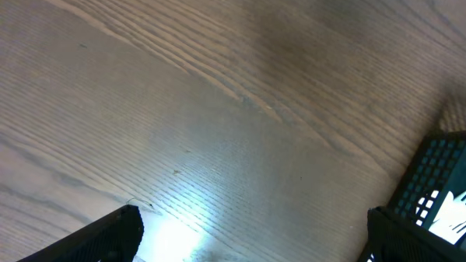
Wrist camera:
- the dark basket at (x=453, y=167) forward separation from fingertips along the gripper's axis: 14.6cm
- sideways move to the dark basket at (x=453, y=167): right 21.2cm
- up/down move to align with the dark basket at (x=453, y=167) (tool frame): down 7.7cm
